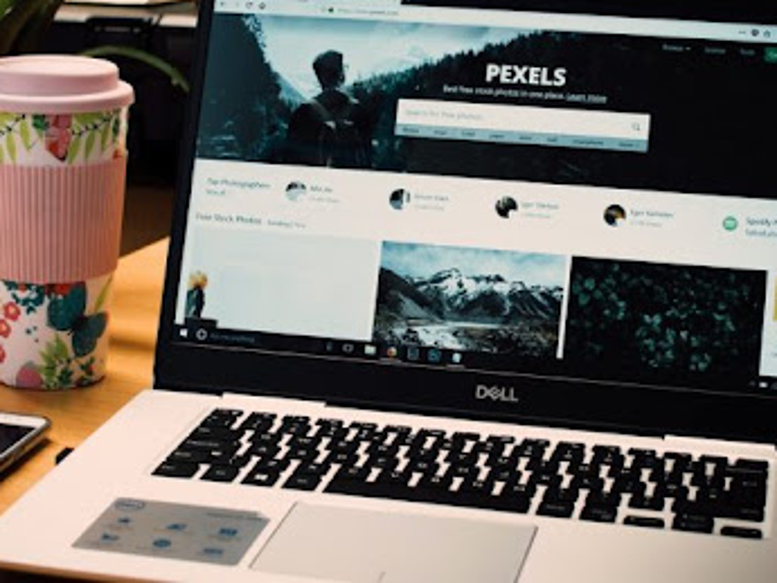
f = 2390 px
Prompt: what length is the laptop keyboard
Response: Approximately 0.252 meters.

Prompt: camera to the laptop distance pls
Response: Approximately 1.062 meters.

